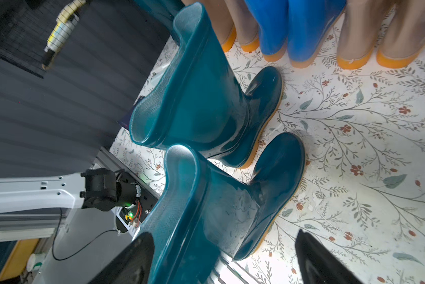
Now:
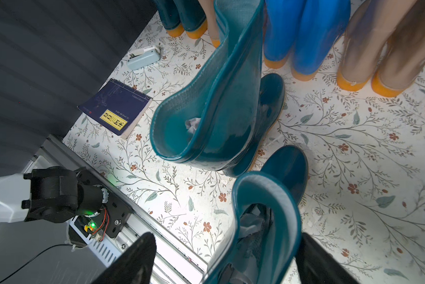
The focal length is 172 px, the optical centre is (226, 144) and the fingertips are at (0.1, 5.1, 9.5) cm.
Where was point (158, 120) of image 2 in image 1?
[135, 119]
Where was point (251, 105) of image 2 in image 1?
[223, 100]
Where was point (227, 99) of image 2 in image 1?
[185, 97]
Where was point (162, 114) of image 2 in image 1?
[139, 114]
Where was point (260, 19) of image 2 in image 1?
[205, 26]
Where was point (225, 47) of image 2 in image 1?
[179, 56]
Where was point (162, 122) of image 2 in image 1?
[140, 120]
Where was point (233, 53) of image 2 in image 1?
[182, 58]
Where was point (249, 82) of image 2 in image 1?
[208, 81]
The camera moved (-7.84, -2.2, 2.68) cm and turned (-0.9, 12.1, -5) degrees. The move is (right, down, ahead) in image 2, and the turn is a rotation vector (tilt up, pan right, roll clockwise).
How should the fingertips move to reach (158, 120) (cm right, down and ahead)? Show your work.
In image 1: (135, 119)
Lens distortion: small
Corrected for the turn = (135, 119) rotated by (0.9, -12.1, 5) degrees = (85, 101)
Disparity in x = 85 - 158 = -73 px
Pixels from centre = 85 - 226 = -141 px
Depth = (focal length * move right - pixels from centre * move ahead) / disparity = (172 * (-7.84) - (-141) * 2.68) / (-73) = (-1348.48 - (-377.88)) / (-73) = -970.6 / (-73) = 13.3 cm
Right of the camera: about -5.3 cm
Down from the camera: about -1.7 cm
From the fingertips = (right, down, depth) - fingertips = (-5.3, -1.7, 13.3) - (0.1, 5.1, 9.5) = (-5.4, -6.8, 3.8) cm
Is that point where the fingertips would close? no
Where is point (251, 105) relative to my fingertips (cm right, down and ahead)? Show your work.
In image 1: (223, 100)
Lens distortion: small
Corrected for the turn = (223, 100) rotated by (0.9, -12.1, 5) degrees = (190, 94)
Disparity in x = 190 - 251 = -61 px
Pixels from centre = 190 - 226 = -36 px
Depth = (focal length * move right - pixels from centre * move ahead) / disparity = (172 * (-7.84) - (-36) * 2.68) / (-61) = (-1348.48 - (-96.48)) / (-61) = -1252 / (-61) = 20.5 cm
Right of the camera: about 3.0 cm
Down from the camera: about -4.3 cm
From the fingertips = (right, down, depth) - fingertips = (3.0, -4.3, 20.5) - (0.1, 5.1, 9.5) = (2.9, -9.4, 11.0) cm
Is that point where the fingertips would close? no
